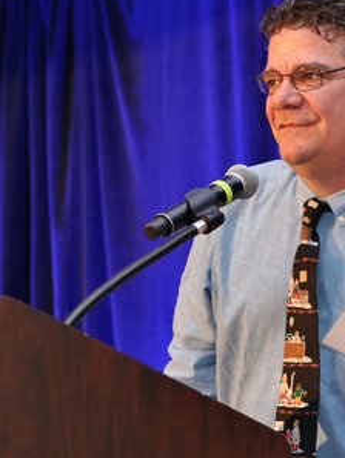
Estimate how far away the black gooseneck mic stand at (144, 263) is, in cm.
288.6
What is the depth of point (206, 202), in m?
2.96
